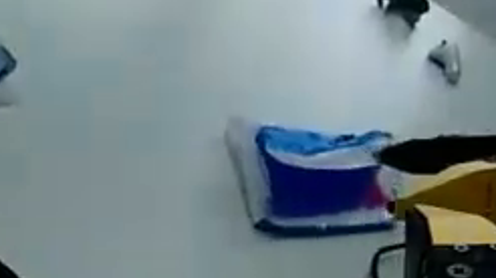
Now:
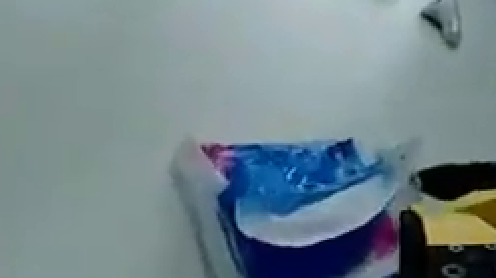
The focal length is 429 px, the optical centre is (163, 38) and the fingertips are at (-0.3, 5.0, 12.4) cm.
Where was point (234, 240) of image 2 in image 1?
[264, 162]
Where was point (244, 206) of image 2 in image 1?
[272, 142]
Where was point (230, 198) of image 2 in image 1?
[262, 138]
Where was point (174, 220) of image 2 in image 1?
[223, 166]
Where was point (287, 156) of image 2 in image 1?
[305, 135]
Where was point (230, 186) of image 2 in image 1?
[266, 134]
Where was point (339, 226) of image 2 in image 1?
[340, 165]
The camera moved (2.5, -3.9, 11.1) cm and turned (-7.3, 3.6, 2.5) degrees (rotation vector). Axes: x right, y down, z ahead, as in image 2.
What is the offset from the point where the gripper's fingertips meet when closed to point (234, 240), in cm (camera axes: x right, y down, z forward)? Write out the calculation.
Match in image 1: (264, 162)
Lens distortion: significant, but it mostly cancels in the depth
With the camera's turn undone = (264, 162) rotated by (7.3, -3.6, -2.5) degrees = (237, 100)
Disparity in y = 100 - 240 = -140 px
Pixels from centre = 100 - 38 = 62 px
Depth = (focal length * move down - pixels from centre * move ahead) / disparity = (429 * (-3.9) - 62 * 11.1) / (-140) = (-1673.1 - 688.2) / (-140) = -2361.3 / (-140) = 16.9 cm
Right of the camera: about 3.1 cm
Down from the camera: about 8.8 cm
Offset = (right, down, depth) - fingertips = (3.1, 8.8, 16.9) - (-0.3, 5.0, 12.4) = (3.4, 3.8, 4.5) cm
Would closing now pinch that exact spot? no
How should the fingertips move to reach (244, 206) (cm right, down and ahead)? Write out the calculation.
Match in image 1: (272, 142)
Lens distortion: significant, but it mostly cancels in the depth
With the camera's turn undone = (272, 142) rotated by (7.3, -3.6, -2.5) degrees = (245, 80)
Disparity in y = 80 - 206 = -126 px
Pixels from centre = 80 - 38 = 42 px
Depth = (focal length * move down - pixels from centre * move ahead) / disparity = (429 * (-3.9) - 42 * 11.1) / (-126) = (-1673.1 - 466.2) / (-126) = -2139.3 / (-126) = 17.0 cm
Right of the camera: about 3.5 cm
Down from the camera: about 7.2 cm
Offset = (right, down, depth) - fingertips = (3.5, 7.2, 17.0) - (-0.3, 5.0, 12.4) = (3.8, 2.2, 4.6) cm
Would closing now pinch that exact spot? no
